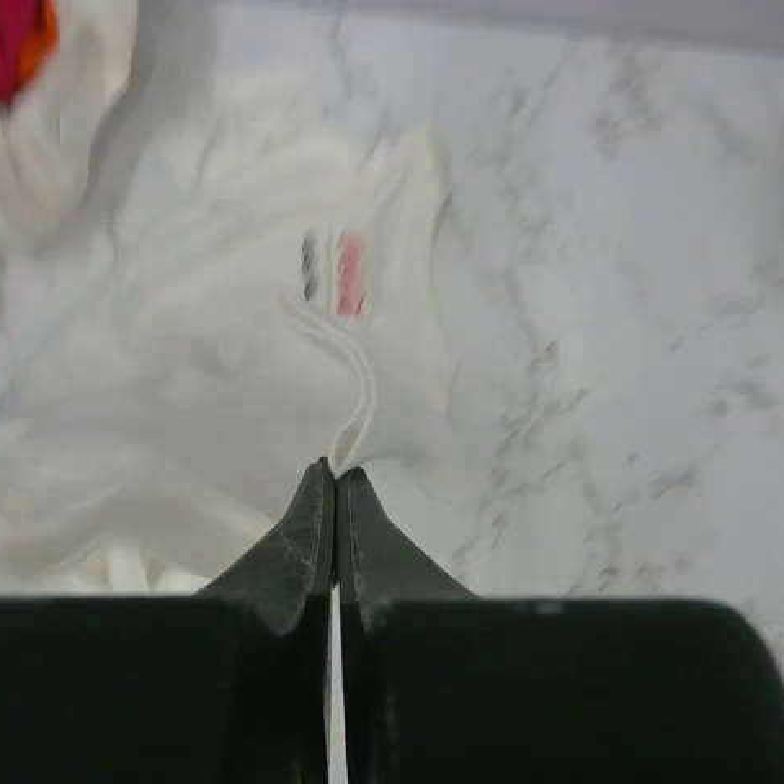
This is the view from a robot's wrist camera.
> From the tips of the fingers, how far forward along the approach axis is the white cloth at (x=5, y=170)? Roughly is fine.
Around 0.30 metres to go.
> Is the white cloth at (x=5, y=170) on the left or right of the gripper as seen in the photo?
Confirmed: left.
